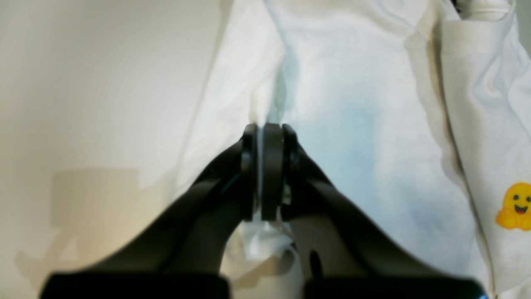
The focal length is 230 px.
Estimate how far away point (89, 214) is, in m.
0.146
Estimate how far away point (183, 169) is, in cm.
15.4
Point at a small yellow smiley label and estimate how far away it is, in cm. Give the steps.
Location: (513, 217)
Edge pixels: (513, 185), (513, 228)
Span in pixels = 228 − 185 = 43 px
Physical span ≈ 3.1 cm
Depth = focal length × physical span / span in pixels = 230 × 3.1 / 43 = 16.6 cm
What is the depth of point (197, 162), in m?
0.150
